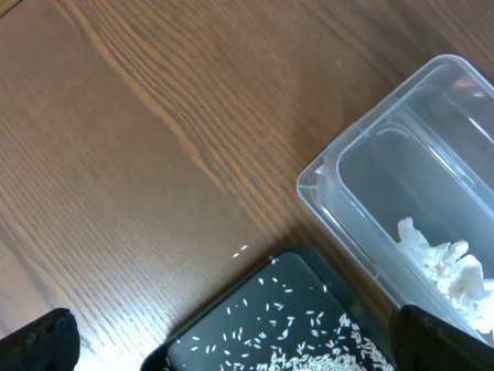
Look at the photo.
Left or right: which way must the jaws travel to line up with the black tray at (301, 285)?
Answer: right
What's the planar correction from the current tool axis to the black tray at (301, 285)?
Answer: right: 6.6 cm and down: 14.7 cm
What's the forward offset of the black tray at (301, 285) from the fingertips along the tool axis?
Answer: roughly 19.4 cm
